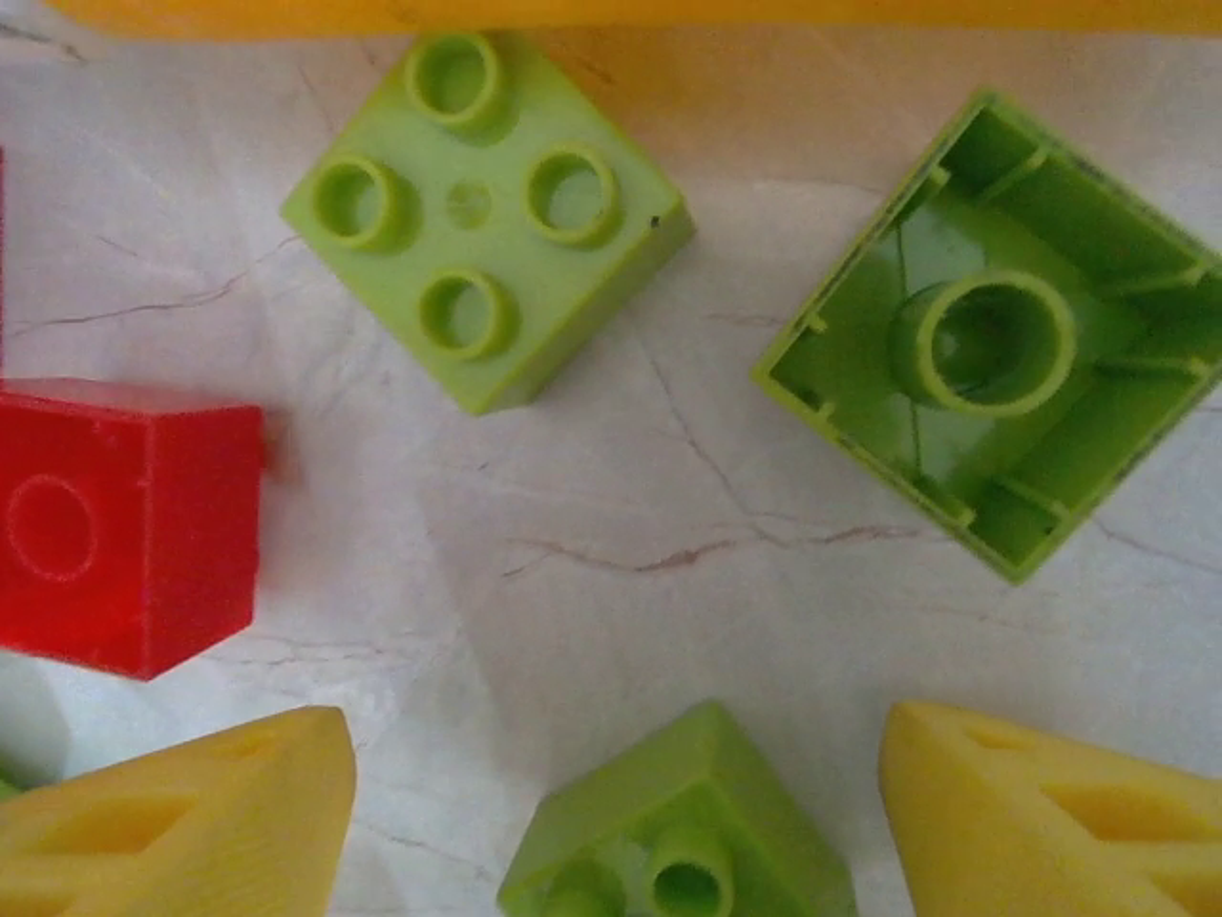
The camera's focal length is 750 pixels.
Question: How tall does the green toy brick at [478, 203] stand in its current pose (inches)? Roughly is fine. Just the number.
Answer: 1

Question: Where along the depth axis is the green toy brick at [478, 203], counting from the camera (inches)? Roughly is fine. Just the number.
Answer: 3

